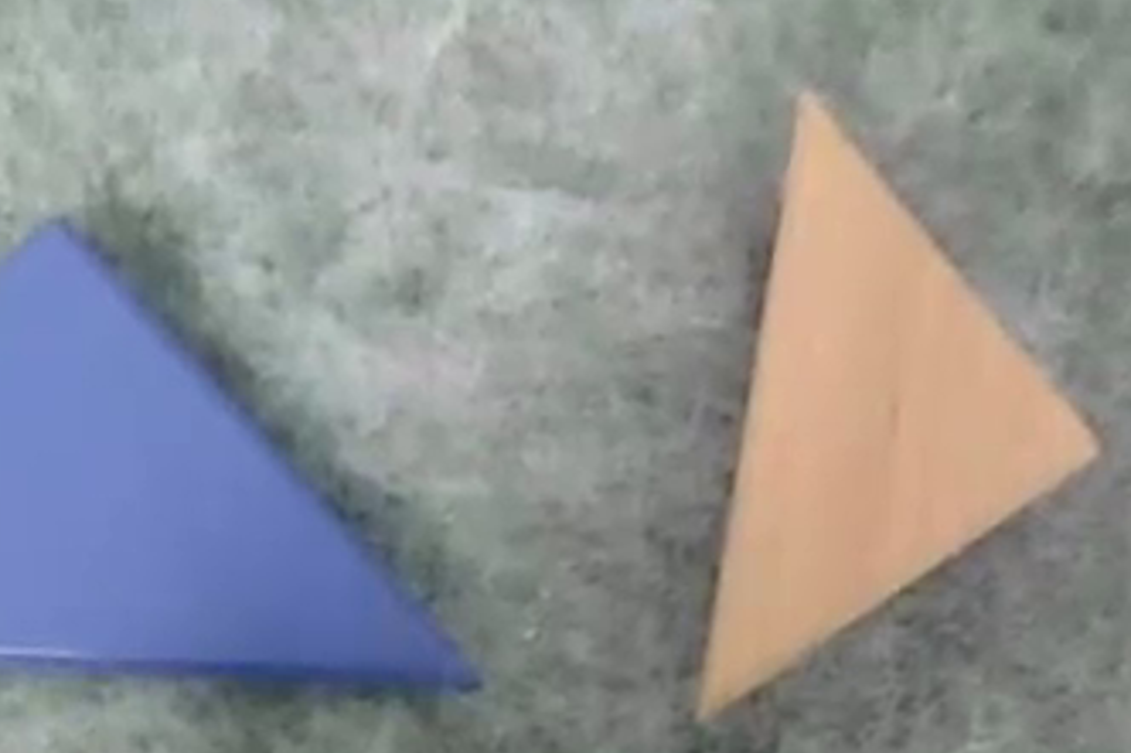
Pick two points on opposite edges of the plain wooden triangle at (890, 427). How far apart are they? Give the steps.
Real span ≈ 2.5 cm
Endpoints: (748, 403), (1087, 461)
Span in pixels = √((1087 - 748)² + (461 - 403)²) = 344 px
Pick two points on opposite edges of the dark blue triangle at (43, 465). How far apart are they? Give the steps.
Real span ≈ 3.3 cm
Endpoints: (33, 667), (56, 225)
Span in pixels = √((56 - 33)² + (667 - 225)²) = 443 px
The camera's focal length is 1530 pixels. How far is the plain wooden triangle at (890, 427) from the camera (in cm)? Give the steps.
Distance from the camera = focal length × real span / span in pixels = 1530 × 2.5 / 344 = 11.1 cm
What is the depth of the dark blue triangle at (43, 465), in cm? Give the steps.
Distance from the camera = focal length × real span / span in pixels = 1530 × 3.3 / 443 = 11.4 cm
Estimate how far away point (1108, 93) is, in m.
0.12
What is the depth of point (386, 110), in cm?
12.0
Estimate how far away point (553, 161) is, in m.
0.12
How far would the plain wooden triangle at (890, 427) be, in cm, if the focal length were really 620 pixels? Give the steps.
Distance from the camera = focal length × real span / span in pixels = 620 × 2.5 / 344 = 4.5 cm
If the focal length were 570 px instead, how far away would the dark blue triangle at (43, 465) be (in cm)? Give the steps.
Distance from the camera = focal length × real span / span in pixels = 570 × 3.3 / 443 = 4.2 cm
